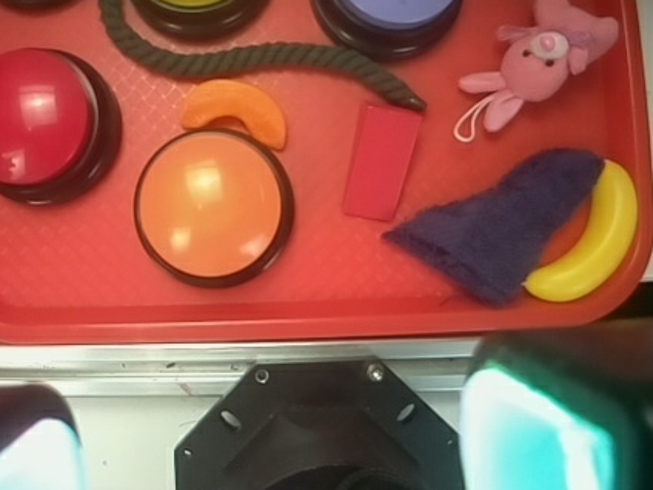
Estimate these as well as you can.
(1) What's the camera depth reading for the spot at (122, 291) (millimetres)? Format: JSON
Solution: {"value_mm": 286}
(2) At which pixel can you see the plush, and how far away, in millimetres? Format: JSON
Solution: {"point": [530, 70], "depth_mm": 278}
(3) how far away is the spot at (170, 270) from the camera in this shot
[millimetres] Format: JSON
Solution: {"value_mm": 265}
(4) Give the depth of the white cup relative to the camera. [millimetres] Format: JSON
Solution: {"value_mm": null}
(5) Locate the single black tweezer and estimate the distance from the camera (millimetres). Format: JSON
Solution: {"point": null, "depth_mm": null}
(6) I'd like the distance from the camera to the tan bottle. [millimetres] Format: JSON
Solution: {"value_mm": null}
